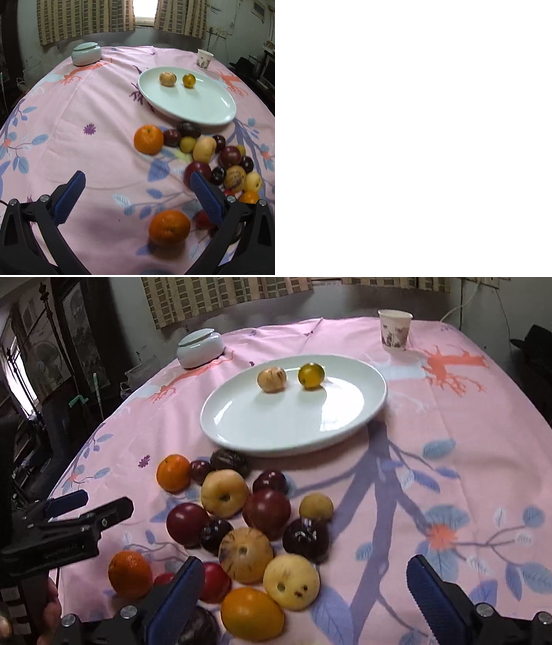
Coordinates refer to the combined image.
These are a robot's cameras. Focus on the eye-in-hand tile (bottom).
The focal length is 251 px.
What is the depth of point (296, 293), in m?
0.953
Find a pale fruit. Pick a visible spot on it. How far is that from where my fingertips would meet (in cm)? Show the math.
Where the fingertips would meet: pixel (309, 557), depth ~ 12.9 cm
Pale fruit: pixel (292, 580), depth ~ 15.3 cm
Ahead = object depth - fingertip depth = 15.3 - 12.9 = 2.4 cm
Right of the fingertips ~ -1.1 cm
Down from the fingertips ~ 2.3 cm
Distance = sqrt(ahead**2 + right**2 + down**2) = sqrt(2.4**2 + (-1.1)**2 + 2.3**2) = 3.5 cm
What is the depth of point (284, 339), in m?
0.582
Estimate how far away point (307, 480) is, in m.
0.253
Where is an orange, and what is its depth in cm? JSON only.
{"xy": [251, 614], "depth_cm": 14.2}
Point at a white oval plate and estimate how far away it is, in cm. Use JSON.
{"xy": [286, 425], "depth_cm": 31.1}
